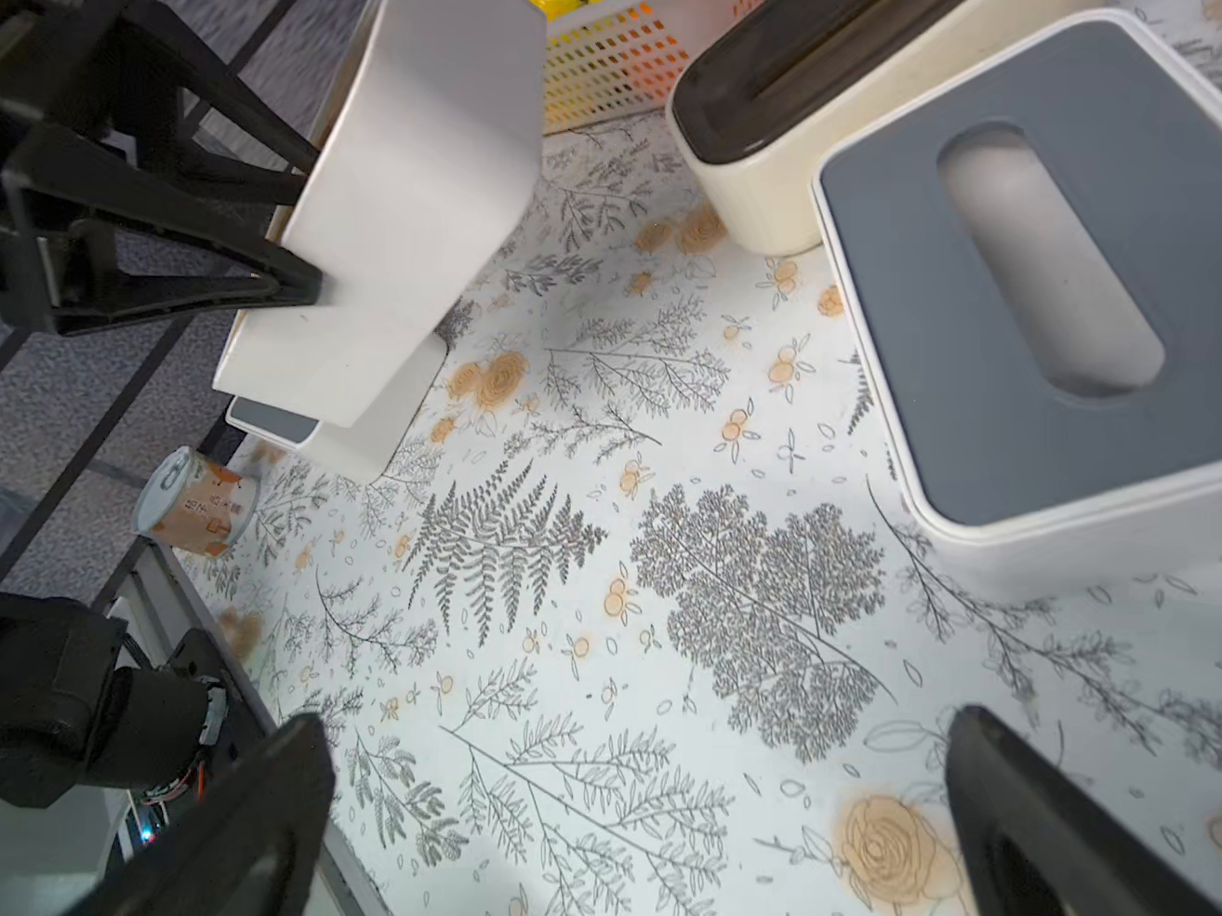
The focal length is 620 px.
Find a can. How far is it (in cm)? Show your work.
Location: (193, 502)
Opposite edges: (147, 483), (243, 528)
Span in pixels = √((243 − 147)² + (528 − 483)²) = 106 px
Physical span ≈ 9.2 cm
Depth = focal length × physical span / span in pixels = 620 × 9.2 / 106 = 53.8 cm
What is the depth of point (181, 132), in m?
0.222
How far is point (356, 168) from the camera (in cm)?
18.9
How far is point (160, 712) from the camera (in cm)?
38.8
